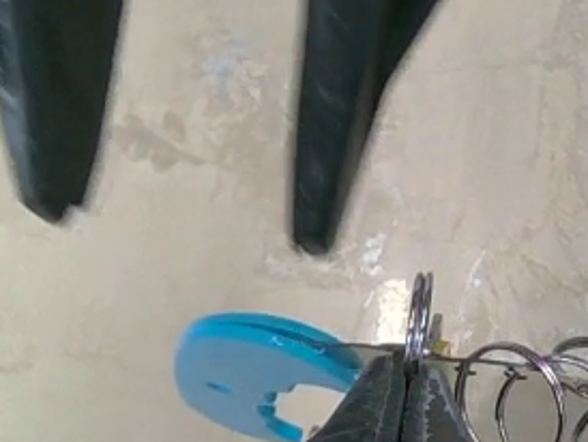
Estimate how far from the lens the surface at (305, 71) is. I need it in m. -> About 0.103 meters from the camera.
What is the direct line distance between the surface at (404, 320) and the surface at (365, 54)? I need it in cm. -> Around 40.6 centimeters.
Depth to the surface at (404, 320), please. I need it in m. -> Looks like 0.495 meters.
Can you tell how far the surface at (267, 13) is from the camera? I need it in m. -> Close to 0.632 meters.
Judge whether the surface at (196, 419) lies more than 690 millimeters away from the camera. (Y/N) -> N
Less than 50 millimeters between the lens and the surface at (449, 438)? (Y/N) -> N
